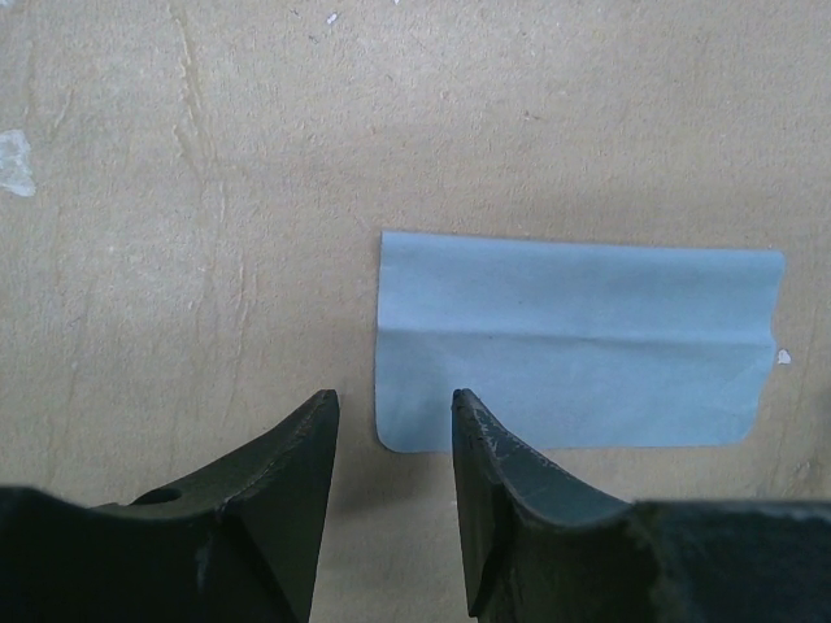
In camera coordinates, the light blue cloth at (592, 344) has a depth of 0.167 m.
From the image, the width of the light blue cloth at (592, 344) is estimated at 0.067 m.
